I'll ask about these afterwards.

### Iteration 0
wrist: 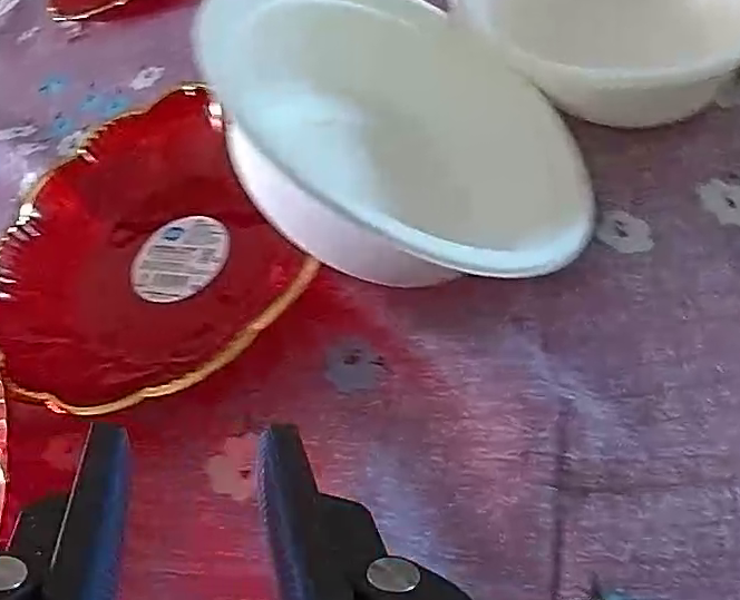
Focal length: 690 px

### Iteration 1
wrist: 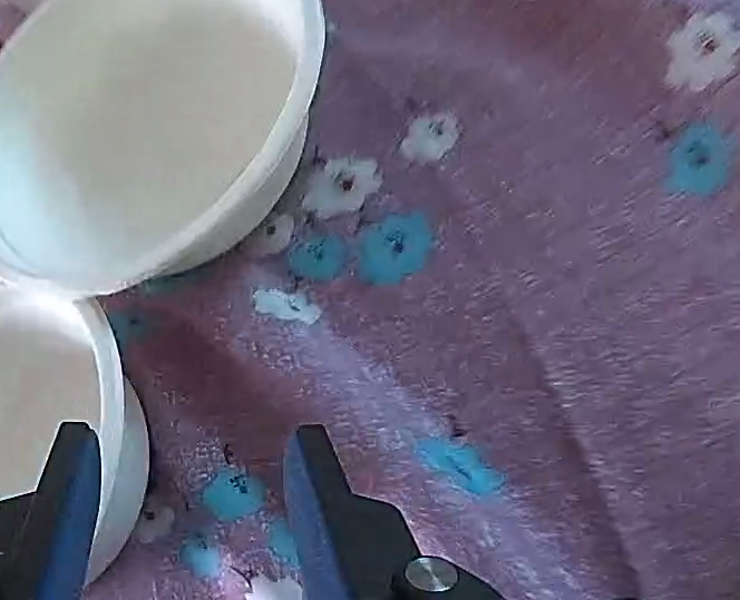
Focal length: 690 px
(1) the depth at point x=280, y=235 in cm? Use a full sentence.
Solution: The estimated depth of point x=280, y=235 from the camera is 23.4 cm.
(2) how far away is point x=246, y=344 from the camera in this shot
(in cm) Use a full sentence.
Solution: The depth of point x=246, y=344 is 20.6 cm.
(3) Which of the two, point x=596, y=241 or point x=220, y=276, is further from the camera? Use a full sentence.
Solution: Checking point x=596, y=241 against point x=220, y=276, the farther from the camera turns out to be point x=220, y=276.
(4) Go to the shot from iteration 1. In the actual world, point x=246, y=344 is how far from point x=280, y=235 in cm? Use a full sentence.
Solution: The direct distance between point x=246, y=344 and point x=280, y=235 works out to 4.6 cm.
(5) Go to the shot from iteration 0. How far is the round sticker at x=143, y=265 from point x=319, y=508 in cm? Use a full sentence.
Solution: Going straight from the round sticker at x=143, y=265 to point x=319, y=508 covers 20.7 cm.
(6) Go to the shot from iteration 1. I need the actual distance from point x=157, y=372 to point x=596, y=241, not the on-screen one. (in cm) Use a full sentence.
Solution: The 3D distance between point x=157, y=372 and point x=596, y=241 comes to 14.7 cm.
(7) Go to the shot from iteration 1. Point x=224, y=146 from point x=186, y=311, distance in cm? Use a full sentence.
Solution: Between point x=224, y=146 and point x=186, y=311, the distance is 6.3 cm.
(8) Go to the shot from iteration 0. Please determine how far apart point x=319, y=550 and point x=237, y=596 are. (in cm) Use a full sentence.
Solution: The 3D distance between point x=319, y=550 and point x=237, y=596 comes to 11.7 cm.
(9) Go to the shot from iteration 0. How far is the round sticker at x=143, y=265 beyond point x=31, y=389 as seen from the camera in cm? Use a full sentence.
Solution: The additional distance from the camera to the round sticker at x=143, y=265, beyond point x=31, y=389, is 3.7 cm.
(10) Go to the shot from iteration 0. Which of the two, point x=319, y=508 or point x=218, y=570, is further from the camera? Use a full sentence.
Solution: Of point x=319, y=508 and point x=218, y=570, the one sitting further away is point x=218, y=570.
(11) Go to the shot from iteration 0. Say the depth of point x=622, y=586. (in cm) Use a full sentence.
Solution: The z-distance from the camera to point x=622, y=586 is 16.1 cm.
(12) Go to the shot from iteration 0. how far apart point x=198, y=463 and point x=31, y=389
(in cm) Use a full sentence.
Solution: distance from point x=198, y=463 to point x=31, y=389 is roughly 8.0 cm
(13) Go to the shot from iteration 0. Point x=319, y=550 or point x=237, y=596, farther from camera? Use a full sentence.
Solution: As for point x=319, y=550 and point x=237, y=596, the farther away is point x=237, y=596.
